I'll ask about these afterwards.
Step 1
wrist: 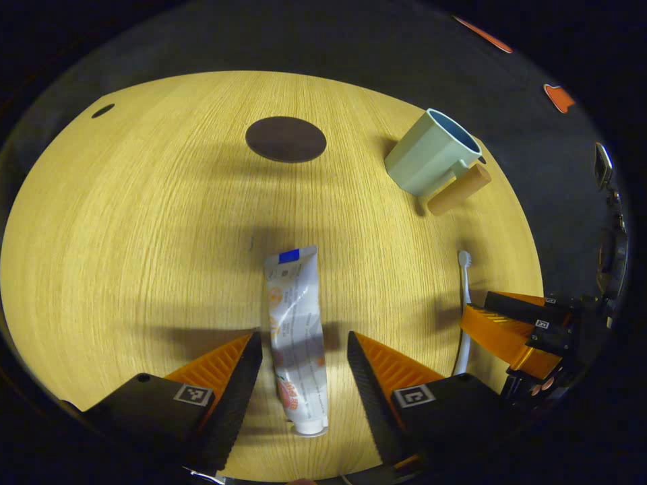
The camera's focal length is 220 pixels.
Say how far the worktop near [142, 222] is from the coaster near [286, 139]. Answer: 6.0 inches
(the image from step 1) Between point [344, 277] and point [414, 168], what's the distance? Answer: 5.4 inches
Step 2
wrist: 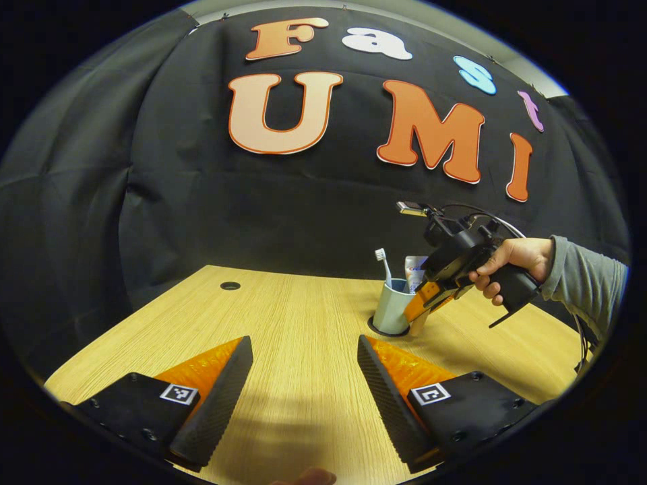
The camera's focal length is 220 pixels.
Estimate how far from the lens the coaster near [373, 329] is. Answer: 17.2 inches
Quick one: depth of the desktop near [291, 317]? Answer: 18.0 inches
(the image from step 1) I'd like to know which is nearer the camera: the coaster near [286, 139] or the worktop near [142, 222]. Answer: the worktop
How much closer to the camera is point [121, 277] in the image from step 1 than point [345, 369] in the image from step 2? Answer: 8.4 inches
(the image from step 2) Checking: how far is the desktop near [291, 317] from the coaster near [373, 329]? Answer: 7.4 inches
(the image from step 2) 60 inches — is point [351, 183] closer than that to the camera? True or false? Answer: true
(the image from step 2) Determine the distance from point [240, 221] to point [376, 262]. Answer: 17.2 inches
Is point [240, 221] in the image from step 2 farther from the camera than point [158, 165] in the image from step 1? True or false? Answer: true
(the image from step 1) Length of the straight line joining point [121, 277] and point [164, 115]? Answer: 8.2 inches
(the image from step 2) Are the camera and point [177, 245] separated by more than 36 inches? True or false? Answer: false
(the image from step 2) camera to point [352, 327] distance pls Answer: 17.5 inches
